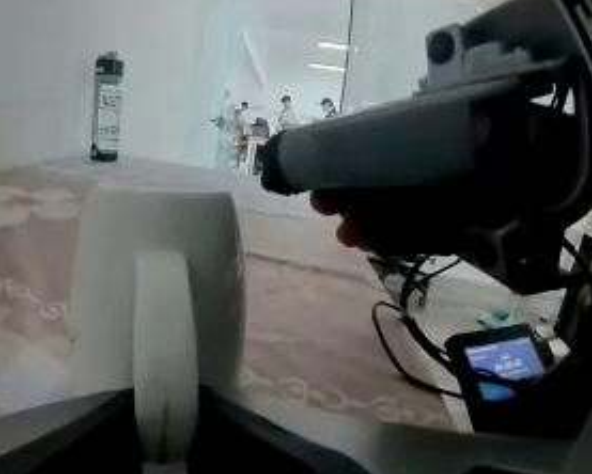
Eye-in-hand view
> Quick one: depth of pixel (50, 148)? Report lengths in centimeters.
54.3 cm.
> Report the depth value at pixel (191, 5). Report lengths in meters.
1.227 m.
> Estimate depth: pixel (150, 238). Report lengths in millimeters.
99 mm.
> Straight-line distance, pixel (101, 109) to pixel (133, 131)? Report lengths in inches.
14.2 in.
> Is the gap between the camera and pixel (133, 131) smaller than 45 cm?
No.
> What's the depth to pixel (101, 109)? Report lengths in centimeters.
60.0 cm.
